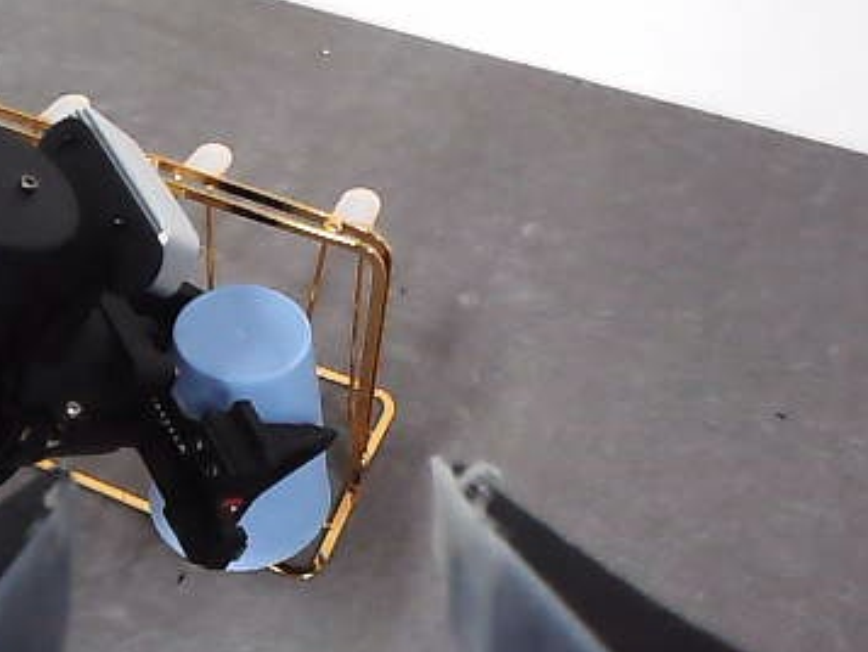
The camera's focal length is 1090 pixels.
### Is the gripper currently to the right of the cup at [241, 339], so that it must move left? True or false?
True.

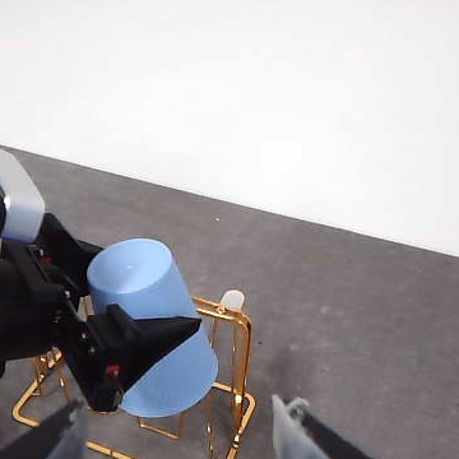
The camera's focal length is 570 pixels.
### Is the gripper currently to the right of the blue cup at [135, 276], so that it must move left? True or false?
True.

